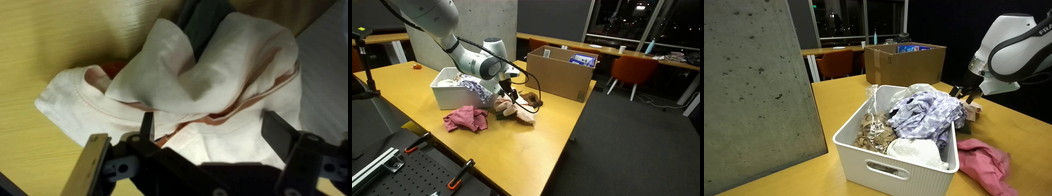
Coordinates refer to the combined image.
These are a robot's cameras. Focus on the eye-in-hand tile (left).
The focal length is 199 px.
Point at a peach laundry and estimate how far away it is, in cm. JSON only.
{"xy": [168, 90], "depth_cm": 14.9}
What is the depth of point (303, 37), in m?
0.194
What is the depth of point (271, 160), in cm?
18.8
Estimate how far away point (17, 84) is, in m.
0.244
